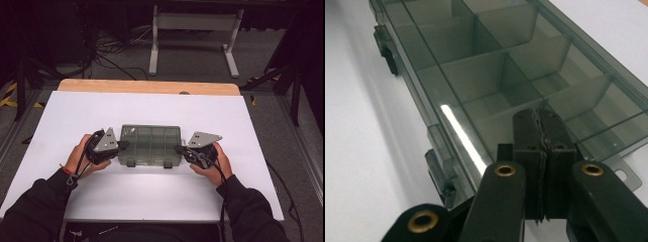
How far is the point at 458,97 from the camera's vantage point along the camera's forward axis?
5.58 inches

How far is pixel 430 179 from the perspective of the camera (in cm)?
15.9

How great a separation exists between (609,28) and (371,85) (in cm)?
26.0

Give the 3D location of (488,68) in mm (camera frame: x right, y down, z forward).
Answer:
(2, -37, 178)

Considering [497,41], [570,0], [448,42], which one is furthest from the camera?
[570,0]

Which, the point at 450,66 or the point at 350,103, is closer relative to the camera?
the point at 450,66

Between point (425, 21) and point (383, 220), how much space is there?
0.445ft

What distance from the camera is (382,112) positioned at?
18.6cm

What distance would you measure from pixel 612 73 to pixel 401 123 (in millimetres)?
152

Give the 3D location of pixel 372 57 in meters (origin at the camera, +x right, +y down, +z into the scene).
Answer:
(-0.096, -0.054, 0.221)

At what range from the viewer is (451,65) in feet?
0.527

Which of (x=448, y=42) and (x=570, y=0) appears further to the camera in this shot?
(x=570, y=0)

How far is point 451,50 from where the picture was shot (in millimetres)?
209

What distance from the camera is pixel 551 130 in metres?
0.087

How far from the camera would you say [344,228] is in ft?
0.460

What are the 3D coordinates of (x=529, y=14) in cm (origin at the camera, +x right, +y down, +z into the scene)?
(3.9, -9.7, 22.1)

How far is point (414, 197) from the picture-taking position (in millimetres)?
151

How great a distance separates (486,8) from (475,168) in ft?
0.502

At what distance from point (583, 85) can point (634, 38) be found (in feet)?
0.558

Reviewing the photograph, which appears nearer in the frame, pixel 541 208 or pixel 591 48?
pixel 541 208

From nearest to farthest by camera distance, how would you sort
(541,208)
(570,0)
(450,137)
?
(541,208)
(450,137)
(570,0)

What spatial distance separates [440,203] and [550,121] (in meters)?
0.088

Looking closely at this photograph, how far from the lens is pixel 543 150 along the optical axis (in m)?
0.079
